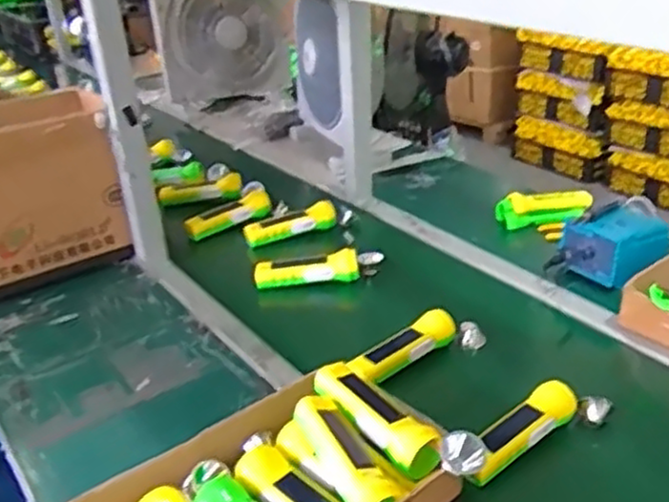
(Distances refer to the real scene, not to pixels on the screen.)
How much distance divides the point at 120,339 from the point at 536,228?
735 mm

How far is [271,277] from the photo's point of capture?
1143 millimetres

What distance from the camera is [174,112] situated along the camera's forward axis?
2.025m

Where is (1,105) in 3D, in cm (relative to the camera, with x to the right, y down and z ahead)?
(-51.7, -22.5, 121.0)

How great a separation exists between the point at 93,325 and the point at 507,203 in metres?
0.733

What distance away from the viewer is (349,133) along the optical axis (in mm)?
1550

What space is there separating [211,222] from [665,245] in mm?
789

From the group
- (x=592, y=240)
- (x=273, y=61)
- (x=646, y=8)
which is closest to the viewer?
(x=646, y=8)

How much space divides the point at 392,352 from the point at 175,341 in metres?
0.323

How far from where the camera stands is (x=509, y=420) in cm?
78.9

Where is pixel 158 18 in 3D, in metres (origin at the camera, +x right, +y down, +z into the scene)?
(-0.444, -0.594, 1.956)

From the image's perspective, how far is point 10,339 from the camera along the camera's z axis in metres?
1.057

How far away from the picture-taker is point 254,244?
130.0 centimetres

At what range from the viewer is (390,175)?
1.548 meters

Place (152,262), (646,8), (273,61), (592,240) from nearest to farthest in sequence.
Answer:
(646,8) < (592,240) < (152,262) < (273,61)

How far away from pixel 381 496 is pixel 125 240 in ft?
2.482

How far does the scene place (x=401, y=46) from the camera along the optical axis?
1.972 metres

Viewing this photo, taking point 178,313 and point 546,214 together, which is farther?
point 546,214

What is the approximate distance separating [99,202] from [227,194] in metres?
0.330

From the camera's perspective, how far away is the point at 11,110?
46.51 inches

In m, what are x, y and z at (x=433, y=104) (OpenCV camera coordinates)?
(0.297, -0.432, 2.134)

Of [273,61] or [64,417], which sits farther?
[273,61]

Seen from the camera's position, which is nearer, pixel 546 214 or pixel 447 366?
pixel 447 366
